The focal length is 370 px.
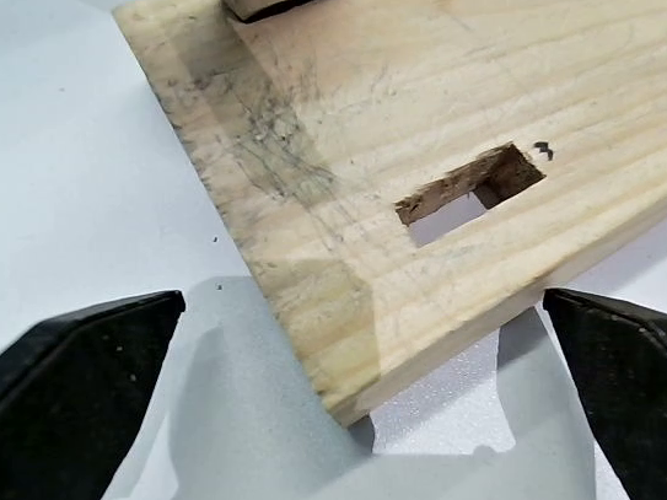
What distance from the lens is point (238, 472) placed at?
0.302 ft

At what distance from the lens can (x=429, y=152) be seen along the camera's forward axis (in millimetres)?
98

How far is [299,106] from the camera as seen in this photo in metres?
0.107

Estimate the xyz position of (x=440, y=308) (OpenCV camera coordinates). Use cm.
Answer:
(2.4, 1.3, 8.0)

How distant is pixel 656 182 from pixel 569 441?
0.217 ft

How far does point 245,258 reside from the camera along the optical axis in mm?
87

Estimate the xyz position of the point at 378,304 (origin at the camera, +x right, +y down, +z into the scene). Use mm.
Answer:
(10, 12, 81)

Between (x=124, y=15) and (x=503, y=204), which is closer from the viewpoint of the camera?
(x=503, y=204)

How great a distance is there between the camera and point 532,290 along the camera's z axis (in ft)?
0.284

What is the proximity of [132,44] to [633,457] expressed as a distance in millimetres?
167

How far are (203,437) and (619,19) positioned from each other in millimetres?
176

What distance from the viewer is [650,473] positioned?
0.202ft

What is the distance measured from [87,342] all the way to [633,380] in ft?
0.327

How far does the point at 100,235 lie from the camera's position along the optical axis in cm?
12.9

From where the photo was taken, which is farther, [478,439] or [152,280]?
[152,280]

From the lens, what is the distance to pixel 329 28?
0.122 m

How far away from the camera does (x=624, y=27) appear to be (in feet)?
0.380

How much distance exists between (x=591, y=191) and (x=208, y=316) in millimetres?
107

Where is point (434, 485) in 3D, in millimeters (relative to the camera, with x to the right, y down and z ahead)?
(24, 57, 86)

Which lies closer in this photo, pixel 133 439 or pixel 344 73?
pixel 133 439

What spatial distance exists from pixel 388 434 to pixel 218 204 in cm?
7.2
